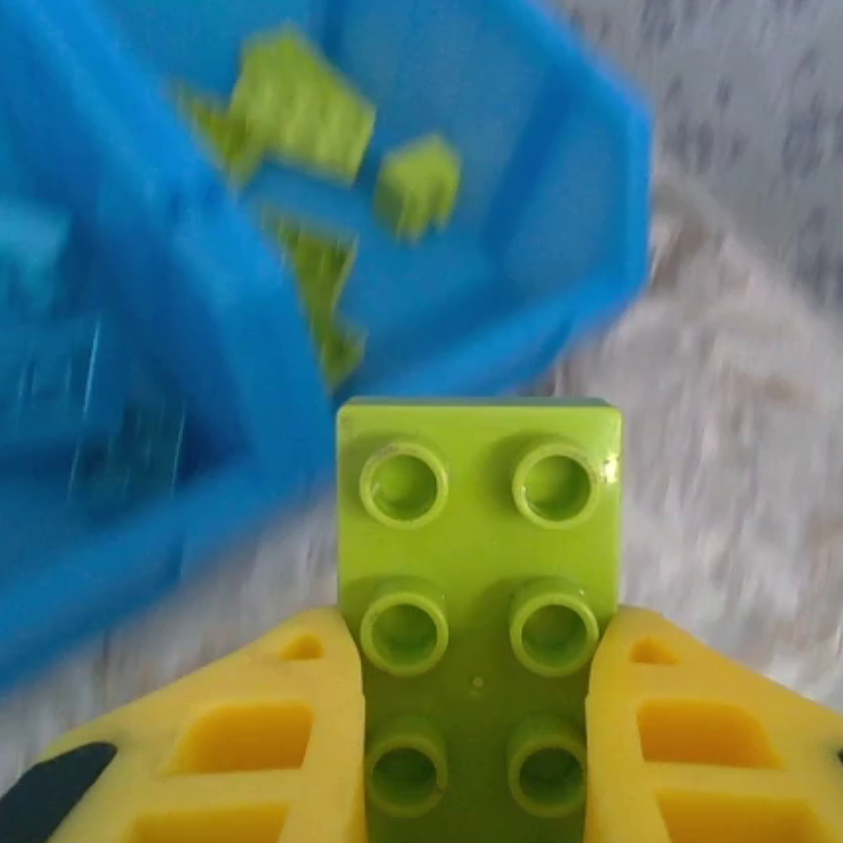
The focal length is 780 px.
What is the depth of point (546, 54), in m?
0.279
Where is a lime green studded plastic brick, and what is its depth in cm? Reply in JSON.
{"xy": [419, 183], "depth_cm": 32.9}
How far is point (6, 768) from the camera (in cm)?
22.5
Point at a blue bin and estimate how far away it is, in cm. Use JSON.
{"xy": [4, 40], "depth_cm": 24.9}
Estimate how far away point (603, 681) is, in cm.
7.3
